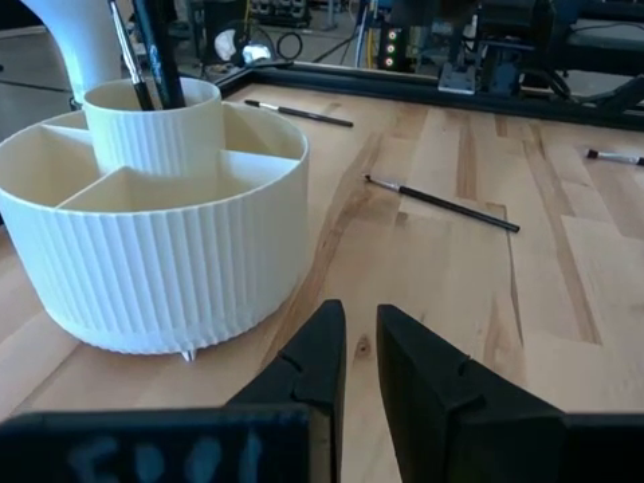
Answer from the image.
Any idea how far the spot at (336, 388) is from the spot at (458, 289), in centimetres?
22.5 cm

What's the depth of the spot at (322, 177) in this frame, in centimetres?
40.2 cm

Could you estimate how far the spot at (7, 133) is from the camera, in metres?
2.574 m

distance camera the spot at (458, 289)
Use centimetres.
27.4 cm

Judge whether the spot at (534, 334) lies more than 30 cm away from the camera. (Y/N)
N

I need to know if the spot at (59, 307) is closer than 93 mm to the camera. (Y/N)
N

